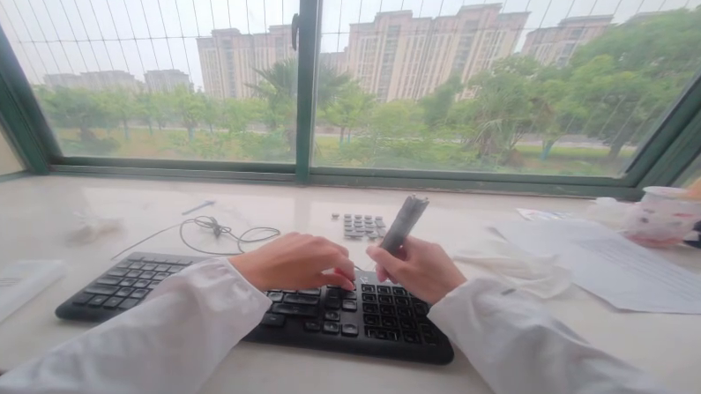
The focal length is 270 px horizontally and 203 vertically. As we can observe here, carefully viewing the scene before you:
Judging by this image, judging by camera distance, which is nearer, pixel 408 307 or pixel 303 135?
pixel 408 307

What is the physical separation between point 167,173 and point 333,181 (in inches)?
22.77

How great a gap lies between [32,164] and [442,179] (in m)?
1.379

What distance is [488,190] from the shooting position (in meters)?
0.940

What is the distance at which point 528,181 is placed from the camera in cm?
92.7

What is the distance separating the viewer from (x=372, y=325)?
27.7cm

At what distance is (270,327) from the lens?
254mm

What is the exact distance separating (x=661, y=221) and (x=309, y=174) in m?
0.740

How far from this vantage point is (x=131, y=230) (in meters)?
0.450

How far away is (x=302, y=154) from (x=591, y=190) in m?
0.841

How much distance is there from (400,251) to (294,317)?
154mm

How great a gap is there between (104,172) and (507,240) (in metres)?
1.228

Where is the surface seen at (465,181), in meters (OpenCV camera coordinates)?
(0.338, -0.054, 0.930)

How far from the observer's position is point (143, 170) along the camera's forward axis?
0.867m

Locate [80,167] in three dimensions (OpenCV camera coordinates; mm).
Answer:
(-965, -148, 843)

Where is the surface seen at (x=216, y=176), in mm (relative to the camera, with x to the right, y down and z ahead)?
(-452, -94, 878)

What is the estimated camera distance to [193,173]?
0.869 m

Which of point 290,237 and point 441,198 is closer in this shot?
point 290,237

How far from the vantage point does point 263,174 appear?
2.842ft

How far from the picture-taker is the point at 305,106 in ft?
2.487
